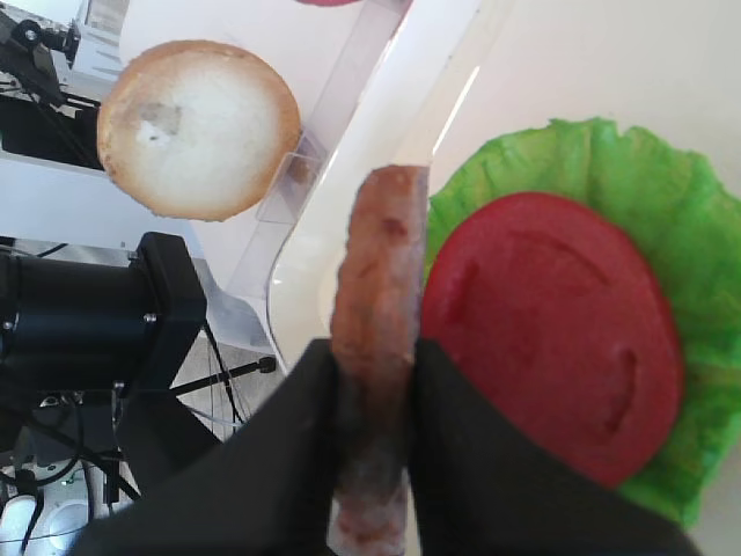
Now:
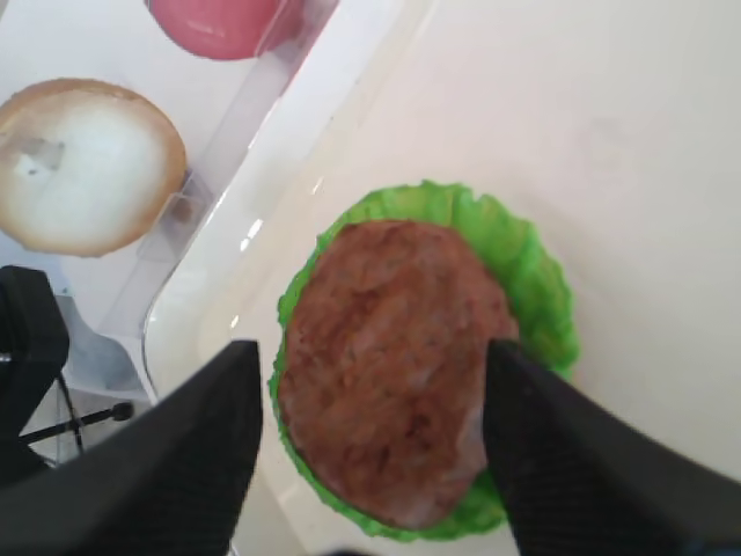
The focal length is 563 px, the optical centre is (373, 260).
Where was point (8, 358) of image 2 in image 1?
[154, 318]
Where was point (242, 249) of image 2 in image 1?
hidden
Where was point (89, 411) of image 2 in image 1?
[237, 364]
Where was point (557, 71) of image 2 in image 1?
out of view
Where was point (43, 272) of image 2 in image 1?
[180, 238]
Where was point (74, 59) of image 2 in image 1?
[195, 28]
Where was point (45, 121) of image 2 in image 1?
[162, 85]
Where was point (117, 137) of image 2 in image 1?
[230, 97]
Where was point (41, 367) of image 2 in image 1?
[183, 326]
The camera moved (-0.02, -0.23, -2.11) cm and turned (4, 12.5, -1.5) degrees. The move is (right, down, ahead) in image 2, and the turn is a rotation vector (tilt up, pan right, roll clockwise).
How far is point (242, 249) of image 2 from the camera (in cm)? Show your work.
Match in image 1: hidden, so can't triangulate
Depth by eye ≈ 28.6 cm
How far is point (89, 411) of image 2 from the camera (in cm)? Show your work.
Match in image 1: (237, 364)
Lens distortion: small
With the camera's turn undone = (237, 364) rotated by (-4, -12.5, 1.5) degrees = (90, 410)
Parallax in x = 90 - 89 = 1 px, too small to triangulate
Depth by eye ≈ 182.5 cm
